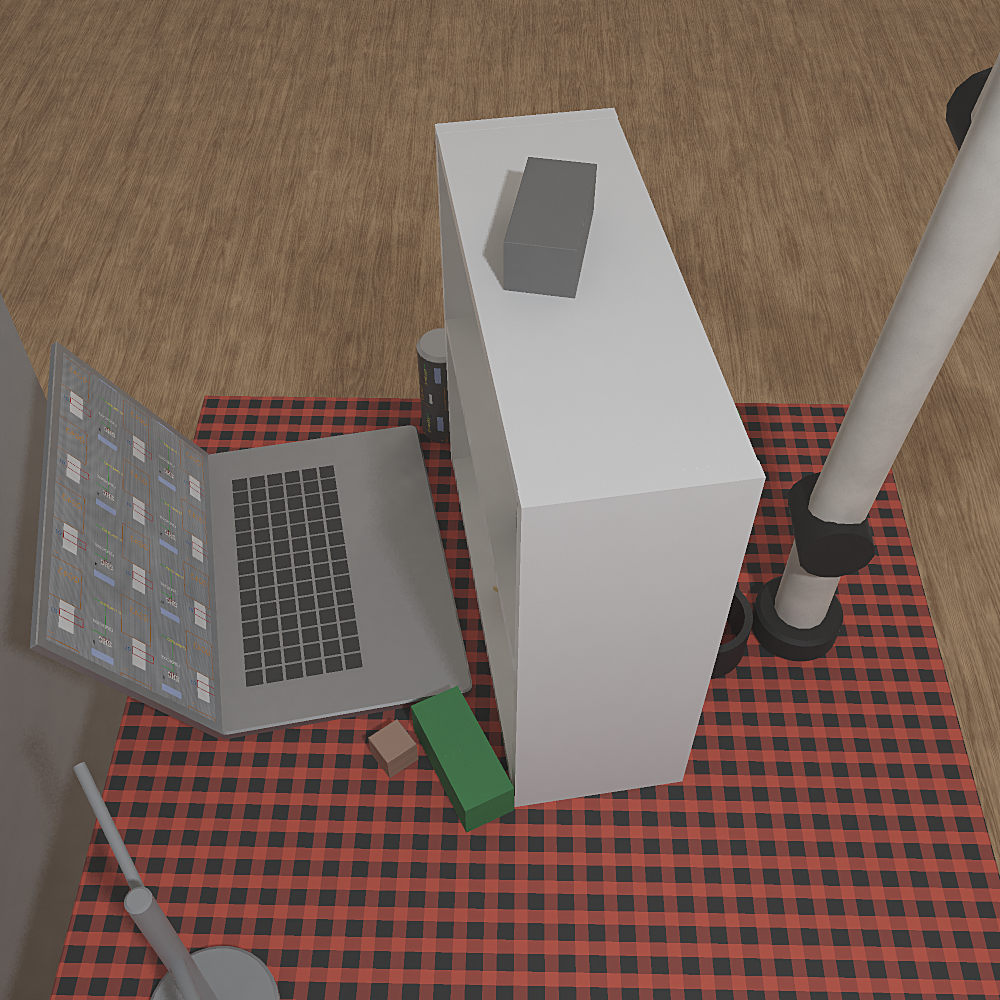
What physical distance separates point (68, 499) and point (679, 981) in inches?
26.13

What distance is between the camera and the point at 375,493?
124.1cm

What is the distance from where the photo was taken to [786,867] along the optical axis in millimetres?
988

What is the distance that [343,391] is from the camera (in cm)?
223.3

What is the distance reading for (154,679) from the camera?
1005 mm

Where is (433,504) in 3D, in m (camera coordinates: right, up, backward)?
(-0.072, -0.005, -1.233)

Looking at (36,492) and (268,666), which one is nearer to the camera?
(268,666)

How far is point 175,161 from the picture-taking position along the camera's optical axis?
272.4 cm

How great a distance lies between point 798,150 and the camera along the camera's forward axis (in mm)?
2754

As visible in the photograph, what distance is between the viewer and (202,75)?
296.8cm

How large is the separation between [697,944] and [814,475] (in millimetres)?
412

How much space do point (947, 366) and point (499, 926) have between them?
1712mm

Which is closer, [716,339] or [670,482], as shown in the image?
[670,482]

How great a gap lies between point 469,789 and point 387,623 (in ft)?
0.697

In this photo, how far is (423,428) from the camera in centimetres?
130.3

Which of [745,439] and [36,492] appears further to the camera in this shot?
[36,492]

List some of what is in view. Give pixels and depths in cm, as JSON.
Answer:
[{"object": "block", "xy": [549, 227], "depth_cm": 80.5}]

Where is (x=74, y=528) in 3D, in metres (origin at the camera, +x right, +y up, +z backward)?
(-0.374, -0.025, -1.006)
